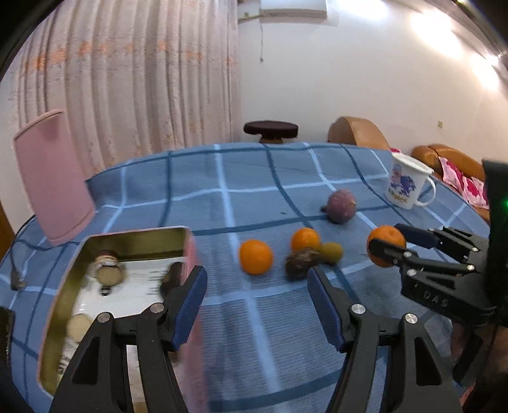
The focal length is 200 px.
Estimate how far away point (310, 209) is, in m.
0.310
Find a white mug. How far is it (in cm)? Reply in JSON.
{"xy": [410, 174], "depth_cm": 28.0}
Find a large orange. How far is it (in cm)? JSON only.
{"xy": [256, 255], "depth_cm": 19.2}
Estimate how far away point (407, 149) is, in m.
1.979
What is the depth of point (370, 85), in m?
1.703
